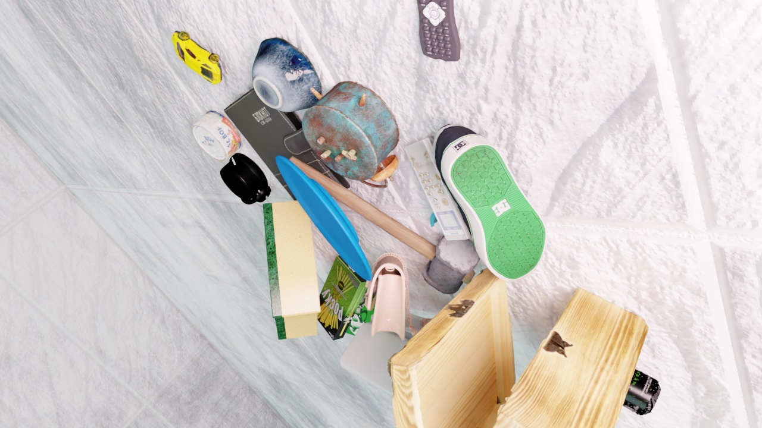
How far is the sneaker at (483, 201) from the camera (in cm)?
64.3
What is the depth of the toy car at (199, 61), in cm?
85.5
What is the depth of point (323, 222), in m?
0.78
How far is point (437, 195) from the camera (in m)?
0.68
